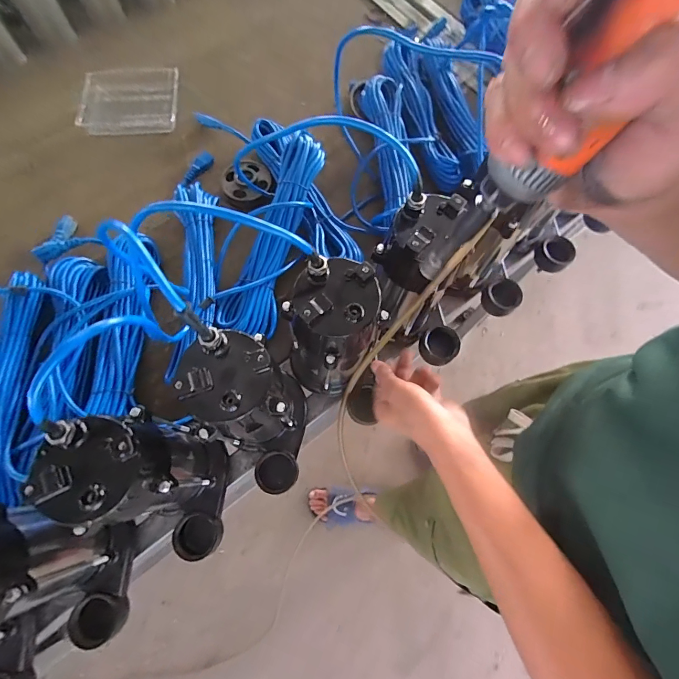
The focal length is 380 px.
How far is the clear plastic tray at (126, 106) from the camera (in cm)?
74.1
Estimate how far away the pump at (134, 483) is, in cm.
39.4
